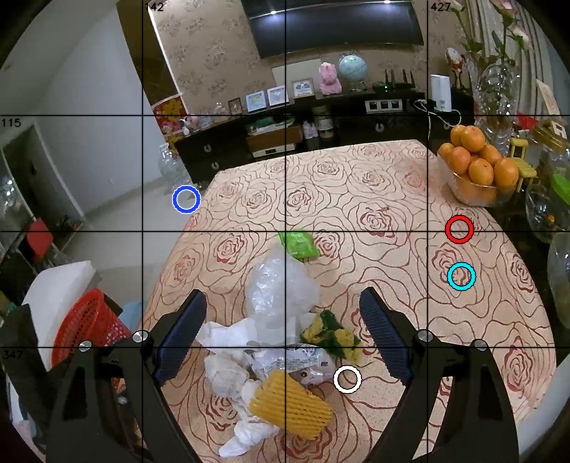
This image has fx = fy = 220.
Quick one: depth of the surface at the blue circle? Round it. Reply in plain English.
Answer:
I'd estimate 1.59 metres.
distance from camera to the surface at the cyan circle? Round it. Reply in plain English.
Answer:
Close to 0.22 metres.
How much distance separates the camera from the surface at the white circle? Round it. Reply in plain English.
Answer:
About 0.19 metres from the camera.
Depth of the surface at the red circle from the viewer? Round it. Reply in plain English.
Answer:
It's roughly 0.27 metres from the lens.
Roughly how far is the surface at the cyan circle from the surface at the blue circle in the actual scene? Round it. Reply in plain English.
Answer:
My estimate is 1.72 metres.
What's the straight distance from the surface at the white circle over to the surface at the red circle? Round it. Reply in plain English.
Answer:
About 0.29 metres.
